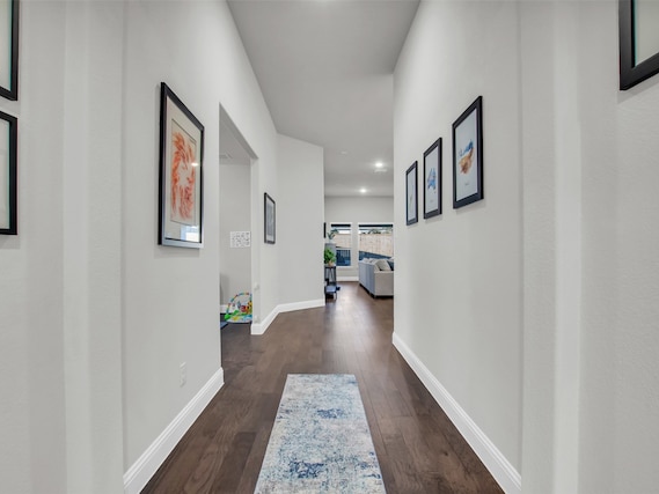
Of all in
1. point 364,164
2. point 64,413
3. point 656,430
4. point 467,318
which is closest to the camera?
point 656,430

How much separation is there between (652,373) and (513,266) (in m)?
0.55

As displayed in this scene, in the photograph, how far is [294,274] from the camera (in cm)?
532

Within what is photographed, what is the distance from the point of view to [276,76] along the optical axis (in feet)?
11.4

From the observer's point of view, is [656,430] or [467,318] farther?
[467,318]

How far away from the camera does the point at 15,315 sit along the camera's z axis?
909mm

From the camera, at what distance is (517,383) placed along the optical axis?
1249mm

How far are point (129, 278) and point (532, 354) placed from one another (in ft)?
5.20

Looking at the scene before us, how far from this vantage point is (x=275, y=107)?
4217mm

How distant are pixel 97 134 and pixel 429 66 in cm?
217

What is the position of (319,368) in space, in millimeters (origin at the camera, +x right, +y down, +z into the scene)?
(-90, 1059, 2678)

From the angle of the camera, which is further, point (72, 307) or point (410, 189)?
point (410, 189)

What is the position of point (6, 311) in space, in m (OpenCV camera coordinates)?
(-0.94, 0.19, 0.88)

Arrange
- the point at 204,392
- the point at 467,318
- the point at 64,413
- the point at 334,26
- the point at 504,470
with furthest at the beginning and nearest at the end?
1. the point at 334,26
2. the point at 204,392
3. the point at 467,318
4. the point at 504,470
5. the point at 64,413

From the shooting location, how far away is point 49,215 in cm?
100

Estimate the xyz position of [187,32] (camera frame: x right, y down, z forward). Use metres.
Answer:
(-0.82, -1.24, 1.77)

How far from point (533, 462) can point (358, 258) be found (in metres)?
9.99

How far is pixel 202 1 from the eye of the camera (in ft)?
6.44

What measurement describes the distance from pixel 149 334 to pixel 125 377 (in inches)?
8.3

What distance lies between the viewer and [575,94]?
1006 mm

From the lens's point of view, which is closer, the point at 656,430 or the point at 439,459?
the point at 656,430

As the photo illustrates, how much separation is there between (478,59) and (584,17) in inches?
25.0

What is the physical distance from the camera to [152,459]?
1.40 m
